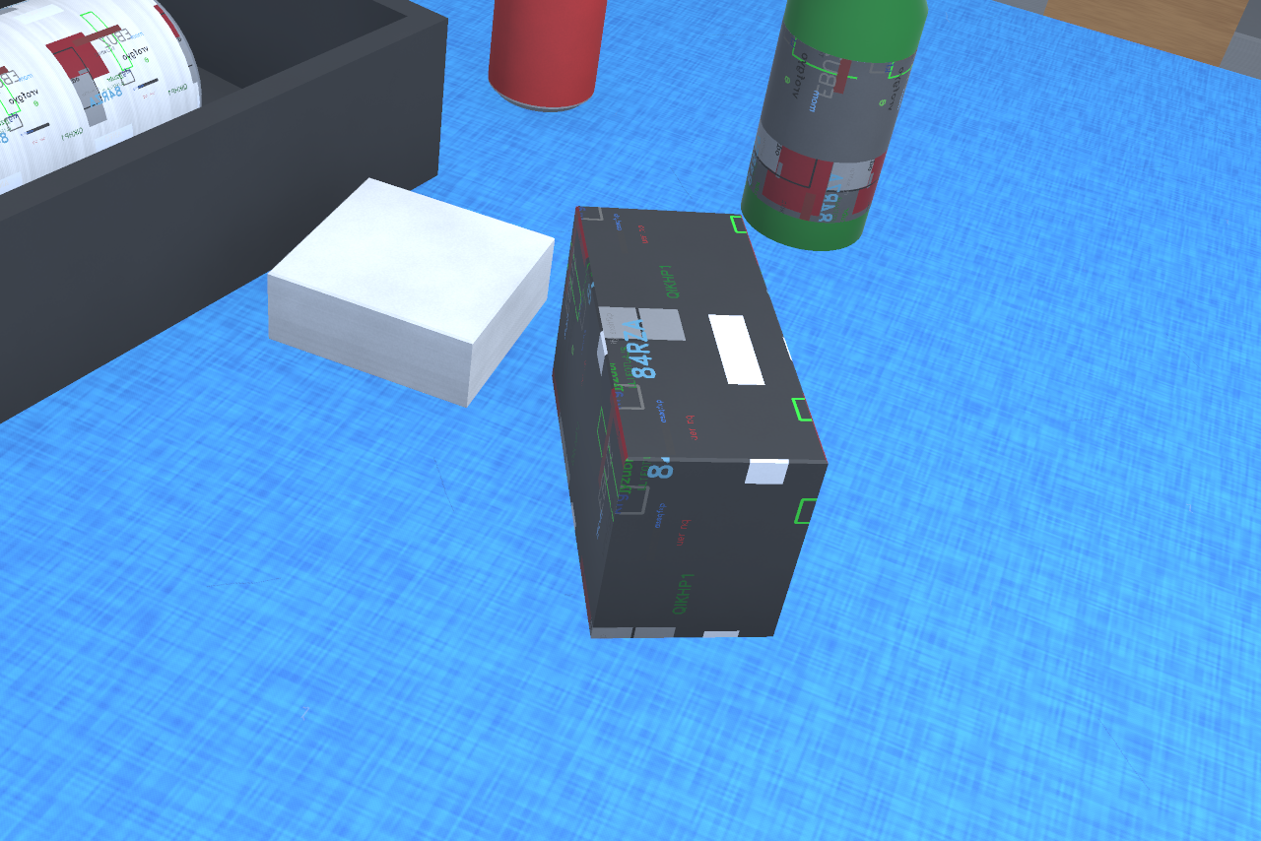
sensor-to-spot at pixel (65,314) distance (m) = 0.479
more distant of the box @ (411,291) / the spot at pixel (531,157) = spot at pixel (531,157)
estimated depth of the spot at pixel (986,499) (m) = 0.521
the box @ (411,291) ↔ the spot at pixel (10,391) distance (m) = 0.139
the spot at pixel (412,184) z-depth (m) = 0.621
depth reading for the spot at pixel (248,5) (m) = 0.632
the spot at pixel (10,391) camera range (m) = 0.474
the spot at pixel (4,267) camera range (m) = 0.447
